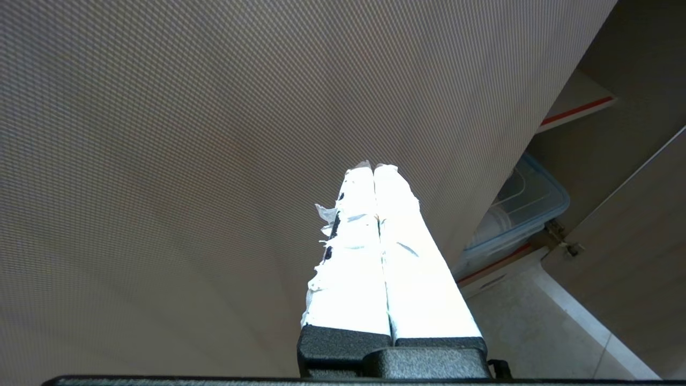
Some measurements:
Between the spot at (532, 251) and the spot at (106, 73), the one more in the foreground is the spot at (106, 73).
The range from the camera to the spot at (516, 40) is 176 millimeters.
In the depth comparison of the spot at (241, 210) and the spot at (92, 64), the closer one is the spot at (92, 64).
